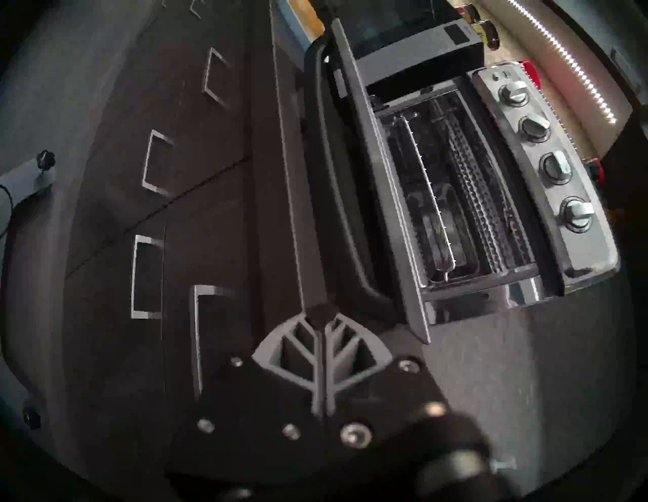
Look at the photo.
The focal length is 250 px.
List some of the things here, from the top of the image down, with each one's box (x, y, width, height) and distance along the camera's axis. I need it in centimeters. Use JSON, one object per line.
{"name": "silver toaster oven", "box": [307, 20, 312, 323], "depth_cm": 49.2}
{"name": "dark brown drawer cabinet", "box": [163, 162, 90, 263], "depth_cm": 22.4}

